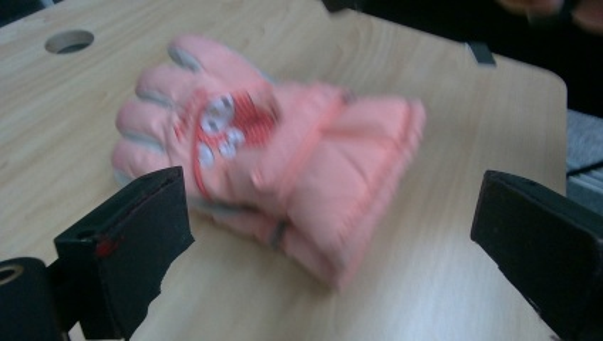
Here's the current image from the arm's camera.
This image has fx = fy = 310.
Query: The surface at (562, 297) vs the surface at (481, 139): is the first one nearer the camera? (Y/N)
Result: Y.
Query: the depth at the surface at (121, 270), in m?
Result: About 0.063 meters.
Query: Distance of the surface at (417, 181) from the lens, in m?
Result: About 0.256 meters.
